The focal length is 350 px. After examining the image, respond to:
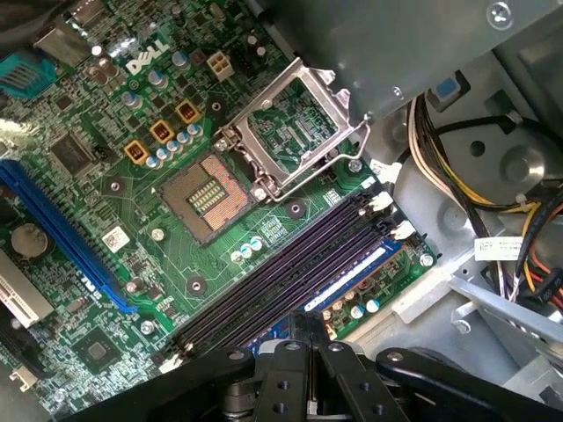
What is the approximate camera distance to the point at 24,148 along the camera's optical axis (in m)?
0.199

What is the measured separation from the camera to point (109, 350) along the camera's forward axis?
0.209 metres

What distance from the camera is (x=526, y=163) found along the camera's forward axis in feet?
0.726

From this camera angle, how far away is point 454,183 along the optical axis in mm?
207

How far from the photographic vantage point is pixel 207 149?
0.200 meters

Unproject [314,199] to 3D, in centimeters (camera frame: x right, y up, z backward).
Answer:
(1.9, 0.9, -20.7)

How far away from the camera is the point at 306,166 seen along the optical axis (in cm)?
18.7

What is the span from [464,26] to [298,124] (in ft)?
0.402

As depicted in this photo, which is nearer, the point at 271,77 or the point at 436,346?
the point at 271,77

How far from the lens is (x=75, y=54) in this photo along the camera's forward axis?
0.626 ft

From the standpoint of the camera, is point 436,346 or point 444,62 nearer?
point 444,62

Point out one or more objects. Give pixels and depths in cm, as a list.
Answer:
- ram (354, 270): 19.0 cm
- open processor socket (207, 188): 20.4 cm

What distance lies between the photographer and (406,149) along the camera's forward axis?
0.689ft

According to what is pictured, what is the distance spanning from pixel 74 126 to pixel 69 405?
0.169 m

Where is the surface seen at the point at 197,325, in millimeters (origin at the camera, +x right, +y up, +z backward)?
(-50, -65, -204)

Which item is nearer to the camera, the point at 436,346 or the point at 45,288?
the point at 45,288

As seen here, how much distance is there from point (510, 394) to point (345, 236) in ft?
0.412

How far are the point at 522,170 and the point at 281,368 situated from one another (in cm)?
21.2
